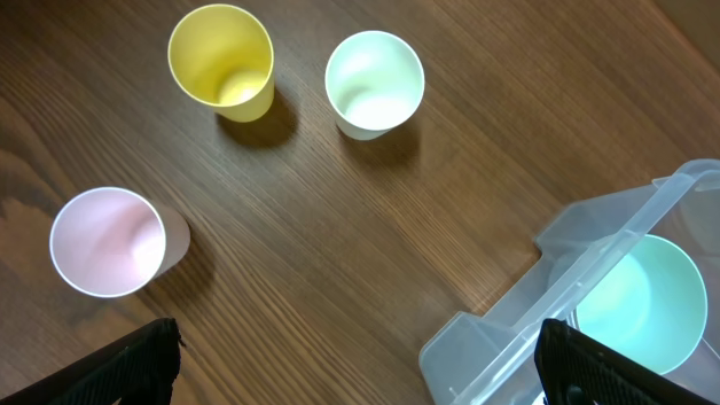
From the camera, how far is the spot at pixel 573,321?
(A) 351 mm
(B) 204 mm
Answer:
A
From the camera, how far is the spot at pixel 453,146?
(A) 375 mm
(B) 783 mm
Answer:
A
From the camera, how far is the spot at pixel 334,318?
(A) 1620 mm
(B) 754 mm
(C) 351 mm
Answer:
C
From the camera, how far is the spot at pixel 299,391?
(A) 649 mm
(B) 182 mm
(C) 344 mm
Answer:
C
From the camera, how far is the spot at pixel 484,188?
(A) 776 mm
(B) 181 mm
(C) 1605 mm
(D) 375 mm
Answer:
D
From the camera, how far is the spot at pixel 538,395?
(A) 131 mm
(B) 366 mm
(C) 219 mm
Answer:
B
